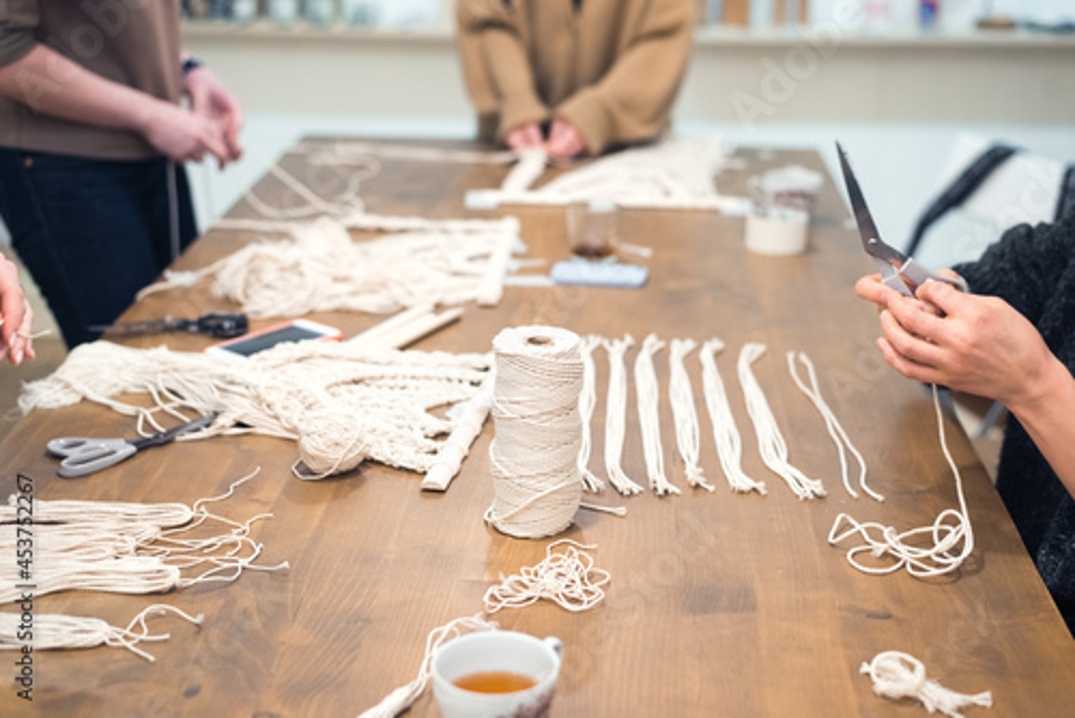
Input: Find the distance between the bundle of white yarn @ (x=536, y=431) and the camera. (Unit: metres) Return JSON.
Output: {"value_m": 1.730}
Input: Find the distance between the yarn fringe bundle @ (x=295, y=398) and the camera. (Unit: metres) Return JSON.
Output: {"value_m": 2.007}
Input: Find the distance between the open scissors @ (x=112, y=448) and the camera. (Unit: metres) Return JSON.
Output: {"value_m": 1.905}
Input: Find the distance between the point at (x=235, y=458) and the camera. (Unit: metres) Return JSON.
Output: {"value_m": 1.924}
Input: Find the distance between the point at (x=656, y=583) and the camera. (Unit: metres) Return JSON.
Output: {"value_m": 1.699}
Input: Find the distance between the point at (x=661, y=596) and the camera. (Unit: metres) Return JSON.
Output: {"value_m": 1.679}
